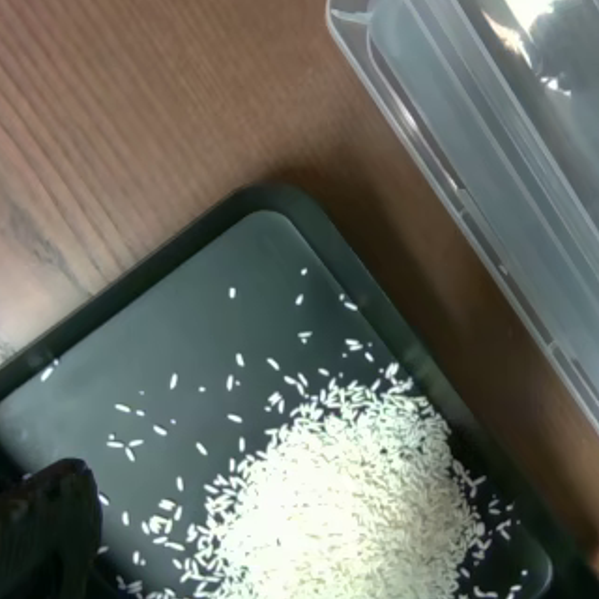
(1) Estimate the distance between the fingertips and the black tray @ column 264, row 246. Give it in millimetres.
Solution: 200 mm
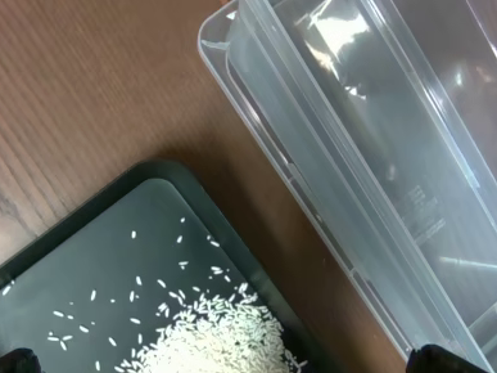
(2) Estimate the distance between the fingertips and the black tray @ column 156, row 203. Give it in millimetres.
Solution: 200 mm
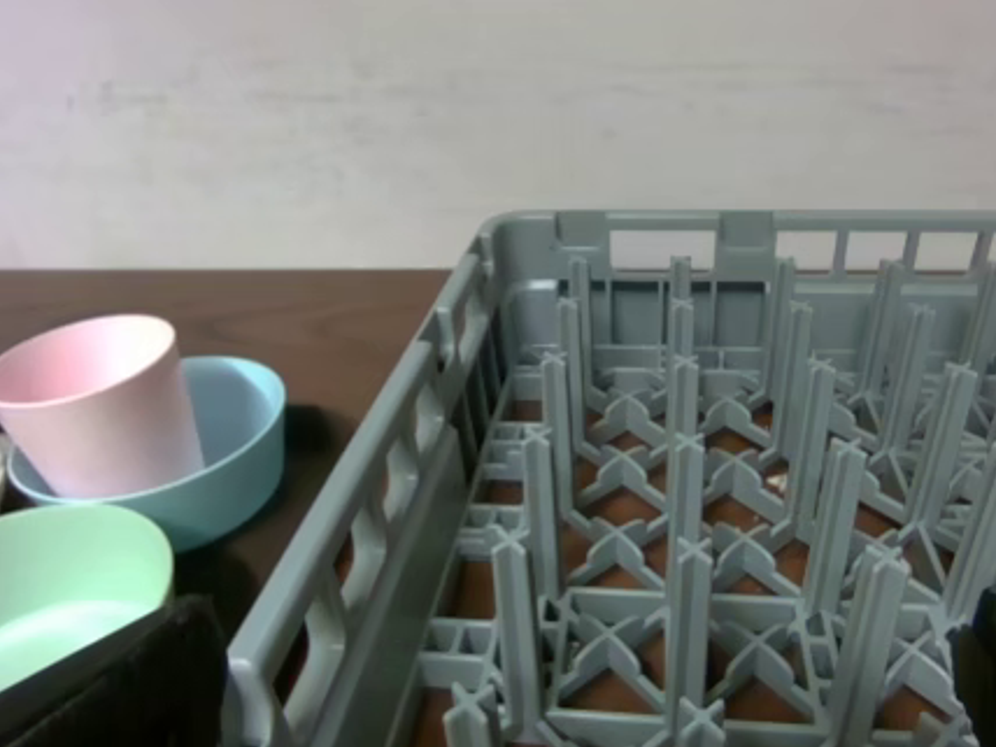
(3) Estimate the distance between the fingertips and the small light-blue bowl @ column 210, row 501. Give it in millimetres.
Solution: 293 mm
